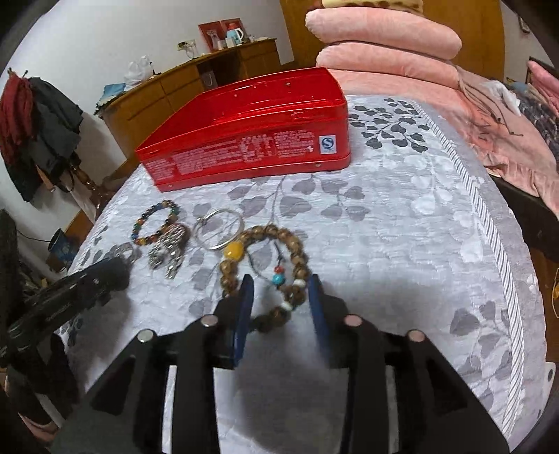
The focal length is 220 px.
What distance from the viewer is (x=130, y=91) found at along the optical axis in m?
0.963

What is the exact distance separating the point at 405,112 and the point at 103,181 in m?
1.838

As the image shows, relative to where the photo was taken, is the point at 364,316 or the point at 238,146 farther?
the point at 238,146

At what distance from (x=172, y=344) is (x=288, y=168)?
0.182 metres

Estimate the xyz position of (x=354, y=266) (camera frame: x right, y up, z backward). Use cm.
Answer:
(4.9, -2.5, -13.7)

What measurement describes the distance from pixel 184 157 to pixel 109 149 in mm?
1862

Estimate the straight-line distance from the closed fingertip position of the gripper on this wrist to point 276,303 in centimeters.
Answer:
1.3

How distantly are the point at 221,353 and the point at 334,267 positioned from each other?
0.097m

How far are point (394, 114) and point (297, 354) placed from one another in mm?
340

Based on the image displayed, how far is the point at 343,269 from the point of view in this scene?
13.7cm

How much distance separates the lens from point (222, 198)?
0.212 meters

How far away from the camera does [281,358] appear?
0.110 metres

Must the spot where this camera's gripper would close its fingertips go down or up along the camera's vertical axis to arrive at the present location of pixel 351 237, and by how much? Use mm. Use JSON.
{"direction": "up", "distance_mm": 30}

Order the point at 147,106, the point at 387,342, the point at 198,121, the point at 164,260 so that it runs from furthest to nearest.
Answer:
the point at 147,106 → the point at 198,121 → the point at 164,260 → the point at 387,342

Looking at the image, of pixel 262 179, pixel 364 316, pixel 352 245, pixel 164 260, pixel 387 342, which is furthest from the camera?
pixel 262 179

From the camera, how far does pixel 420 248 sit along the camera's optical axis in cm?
13.2

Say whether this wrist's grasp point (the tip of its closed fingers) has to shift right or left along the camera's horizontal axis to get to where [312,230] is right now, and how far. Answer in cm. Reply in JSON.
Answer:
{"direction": "right", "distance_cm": 2.3}

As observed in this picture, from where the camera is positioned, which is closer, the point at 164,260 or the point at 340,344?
the point at 340,344

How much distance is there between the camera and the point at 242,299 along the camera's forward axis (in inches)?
3.74

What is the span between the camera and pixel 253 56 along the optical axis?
1.773 metres

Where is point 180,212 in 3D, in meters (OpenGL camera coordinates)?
(-0.108, 0.018, -0.215)

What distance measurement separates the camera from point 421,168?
18.1cm

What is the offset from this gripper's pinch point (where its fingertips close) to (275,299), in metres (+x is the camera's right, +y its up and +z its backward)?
(-0.005, -0.010, -0.006)

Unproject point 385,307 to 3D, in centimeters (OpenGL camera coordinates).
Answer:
(6.5, -4.8, -11.5)

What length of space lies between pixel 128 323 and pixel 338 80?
33.38 inches

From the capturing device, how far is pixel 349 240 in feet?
0.493

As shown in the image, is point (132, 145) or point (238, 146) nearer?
point (238, 146)
